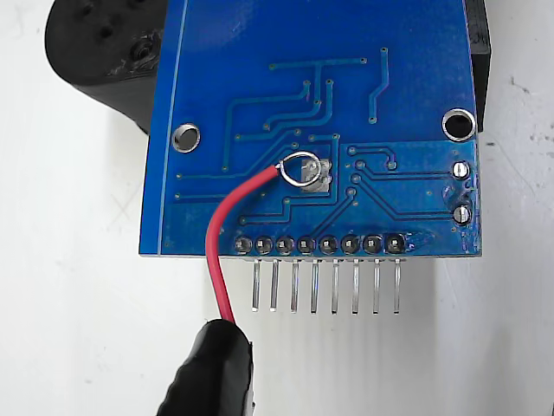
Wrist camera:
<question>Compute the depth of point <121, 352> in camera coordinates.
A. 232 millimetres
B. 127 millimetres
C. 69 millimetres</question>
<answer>A. 232 millimetres</answer>
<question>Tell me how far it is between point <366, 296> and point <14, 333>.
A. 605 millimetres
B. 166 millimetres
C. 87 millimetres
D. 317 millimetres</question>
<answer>B. 166 millimetres</answer>
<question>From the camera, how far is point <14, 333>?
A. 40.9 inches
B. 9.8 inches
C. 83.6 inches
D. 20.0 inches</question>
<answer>B. 9.8 inches</answer>
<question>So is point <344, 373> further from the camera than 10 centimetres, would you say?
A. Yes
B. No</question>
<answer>A. Yes</answer>
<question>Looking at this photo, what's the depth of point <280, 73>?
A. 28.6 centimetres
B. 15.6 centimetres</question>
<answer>B. 15.6 centimetres</answer>
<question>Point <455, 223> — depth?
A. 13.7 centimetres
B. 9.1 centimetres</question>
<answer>A. 13.7 centimetres</answer>
